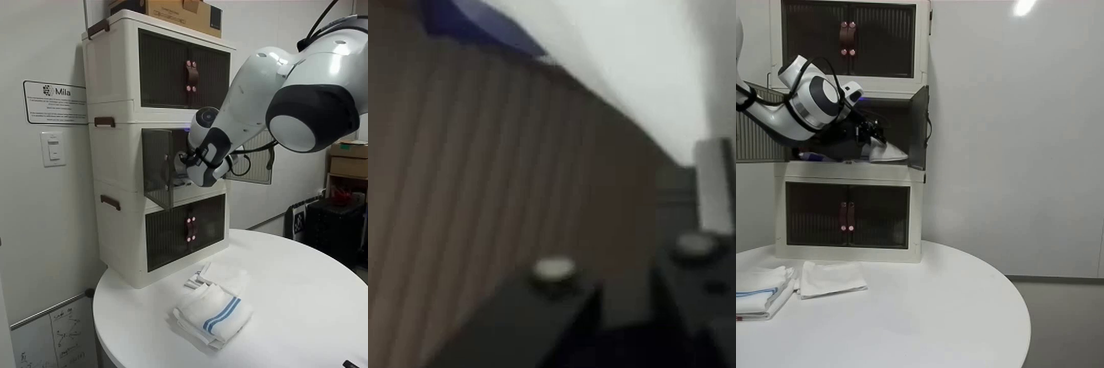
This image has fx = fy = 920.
(1) Report the depth value at pixel column 685, row 159. (Unit: inches)
Solution: 7
(2) whether pixel column 523, row 282 is farther from the viewer than pixel column 719, row 101
Return a boolean.
Solution: False
(3) I'd like the distance from the camera to pixel column 681, row 130. (Unit: inches)
Solution: 7
